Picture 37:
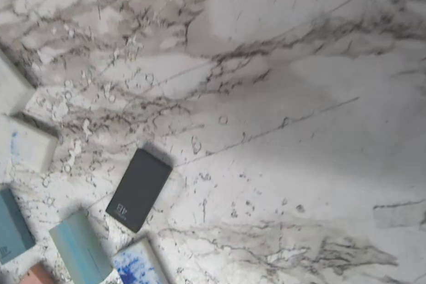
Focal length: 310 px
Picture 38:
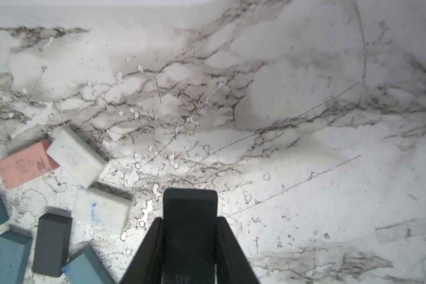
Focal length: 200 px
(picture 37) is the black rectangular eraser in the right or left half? left
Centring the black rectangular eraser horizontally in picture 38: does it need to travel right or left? right
